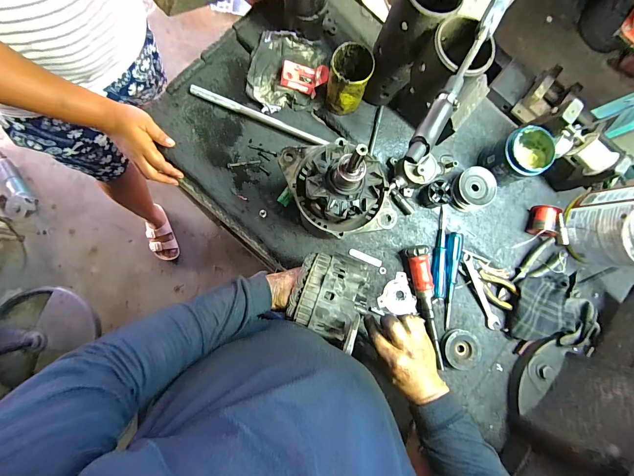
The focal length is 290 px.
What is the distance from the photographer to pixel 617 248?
0.548 meters

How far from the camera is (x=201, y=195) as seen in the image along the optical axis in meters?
0.593

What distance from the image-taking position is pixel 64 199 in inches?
50.70

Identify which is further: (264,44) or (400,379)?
(264,44)

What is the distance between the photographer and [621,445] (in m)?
0.411

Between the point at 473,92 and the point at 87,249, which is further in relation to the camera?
the point at 87,249

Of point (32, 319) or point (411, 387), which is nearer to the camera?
point (411, 387)

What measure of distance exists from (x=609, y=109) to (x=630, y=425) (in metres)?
1.717

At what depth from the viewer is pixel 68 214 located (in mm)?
1287

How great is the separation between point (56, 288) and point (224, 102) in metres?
1.213

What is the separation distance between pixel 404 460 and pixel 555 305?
1.638 ft

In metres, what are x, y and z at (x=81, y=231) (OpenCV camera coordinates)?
(-1.042, -0.029, 1.293)

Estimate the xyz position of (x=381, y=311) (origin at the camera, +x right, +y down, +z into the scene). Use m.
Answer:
(0.129, 0.148, 0.586)

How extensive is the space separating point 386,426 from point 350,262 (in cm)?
23.4

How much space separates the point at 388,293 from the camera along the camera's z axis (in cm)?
59.5

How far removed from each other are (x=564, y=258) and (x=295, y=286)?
585 mm

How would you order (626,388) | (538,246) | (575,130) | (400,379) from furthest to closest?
(538,246), (575,130), (626,388), (400,379)

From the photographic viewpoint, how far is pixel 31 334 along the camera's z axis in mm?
1150

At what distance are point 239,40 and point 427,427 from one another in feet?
2.520

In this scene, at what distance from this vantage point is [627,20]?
23.30 inches

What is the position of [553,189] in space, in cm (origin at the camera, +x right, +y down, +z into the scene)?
(53.4, -10.9, 66.1)

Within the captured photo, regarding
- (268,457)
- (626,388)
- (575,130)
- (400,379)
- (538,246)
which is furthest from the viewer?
(538,246)

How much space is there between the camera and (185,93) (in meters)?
0.579
